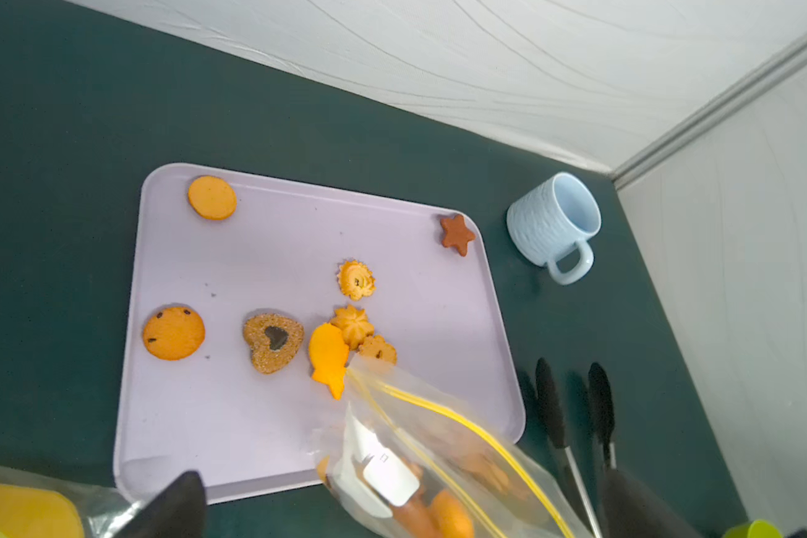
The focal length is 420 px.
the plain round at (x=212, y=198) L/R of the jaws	left
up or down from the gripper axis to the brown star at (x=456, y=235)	down
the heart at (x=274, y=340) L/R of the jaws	left
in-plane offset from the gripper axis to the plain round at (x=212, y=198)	17.5 cm to the left, 3.5 cm down
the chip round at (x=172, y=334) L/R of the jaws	left
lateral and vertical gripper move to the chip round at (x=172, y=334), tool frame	17.8 cm to the left, 10.3 cm down
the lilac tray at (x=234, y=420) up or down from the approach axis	down
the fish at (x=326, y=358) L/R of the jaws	left
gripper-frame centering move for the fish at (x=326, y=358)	6.7 cm to the left, 15.0 cm down
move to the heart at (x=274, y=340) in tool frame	11.0 cm to the left, 12.9 cm down, 23.0 cm forward
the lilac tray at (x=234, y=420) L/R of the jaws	left
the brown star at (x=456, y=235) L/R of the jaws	right
